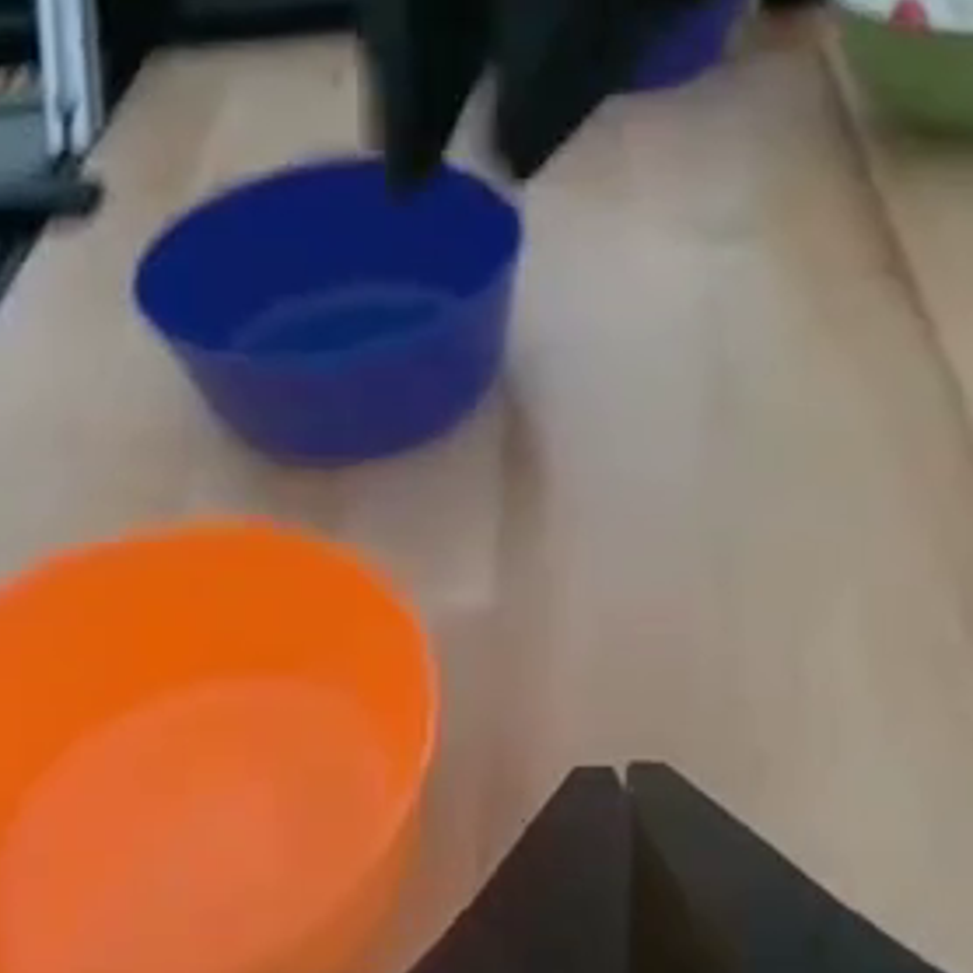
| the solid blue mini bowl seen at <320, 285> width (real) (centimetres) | 11.4 |
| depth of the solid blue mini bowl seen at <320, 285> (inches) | 15.6 |
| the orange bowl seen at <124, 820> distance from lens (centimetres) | 25.9 |
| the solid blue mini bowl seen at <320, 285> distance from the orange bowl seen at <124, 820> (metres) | 0.214 |
